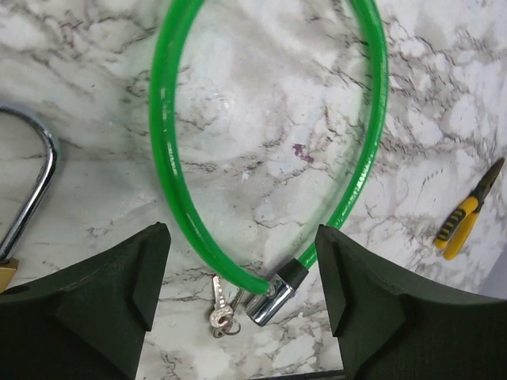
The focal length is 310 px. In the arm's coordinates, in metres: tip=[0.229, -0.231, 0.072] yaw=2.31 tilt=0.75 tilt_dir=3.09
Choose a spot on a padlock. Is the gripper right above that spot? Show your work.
Padlock: pixel (8, 263)
Spot straight below the gripper: (193, 195)
Error right in the picture ≈ -0.097 m
Error up in the picture ≈ -0.012 m
Picture right, in the arm's axes = (cos(yaw), sin(yaw)) = (cos(2.31), sin(2.31)) = (-0.674, 0.739)
Picture up, in the arm's axes = (-sin(yaw), cos(yaw)) = (-0.739, -0.674)
Move = error right × picture right + error up × picture up = -0.097 × (-0.674, 0.739) + (-0.012) × (-0.739, -0.674) = (0.074, -0.064) m
Target = tip + move = (0.229, -0.231) + (0.074, -0.064) = (0.303, -0.295) m
Distance to move = √(0.074² + (-0.064)²) = 0.098 m
Lined up (within 0.02 m)? 0.098 ≥ 0.02, so no
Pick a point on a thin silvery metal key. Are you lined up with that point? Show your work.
Thin silvery metal key: pixel (219, 317)
Spot straight below the gripper: (193, 195)
Error right in the picture ≈ 0.011 m
Error up in the picture ≈ -0.104 m
Picture right, in the arm's axes = (cos(yaw), sin(yaw)) = (cos(2.31), sin(2.31)) = (-0.674, 0.739)
Picture up, in the arm's axes = (-sin(yaw), cos(yaw)) = (-0.739, -0.674)
Move = error right × picture right + error up × picture up = 0.011 × (-0.674, 0.739) + (-0.104) × (-0.739, -0.674) = (0.069, 0.078) m
Target = tip + move = (0.229, -0.231) + (0.069, 0.078) = (0.298, -0.153) m
Distance to move = √(0.069² + 0.078²) = 0.104 m
Lined up (within 0.02 m)? 0.104 ≥ 0.02, so no
